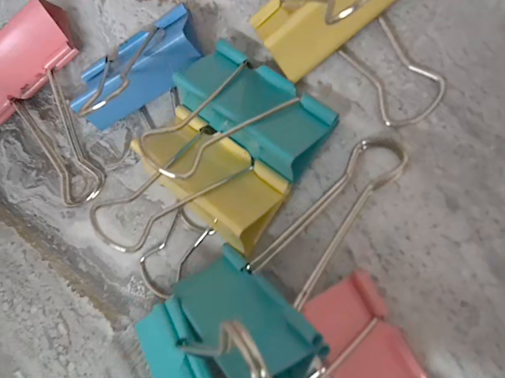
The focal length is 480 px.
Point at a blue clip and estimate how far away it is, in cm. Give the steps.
Pixel: (159, 52)
Endpoints: (120, 46), (158, 97)
Apparent span = sqrt((158 - 120)^2 + (97 - 46)^2) = 64 px
Physical span: about 2.4 cm
Depth = focal length * physical span / apparent span = 480 * 2.4 / 64 = 18.0 cm
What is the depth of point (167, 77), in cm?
17.8
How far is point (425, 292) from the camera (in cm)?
14.2
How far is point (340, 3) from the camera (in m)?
0.151
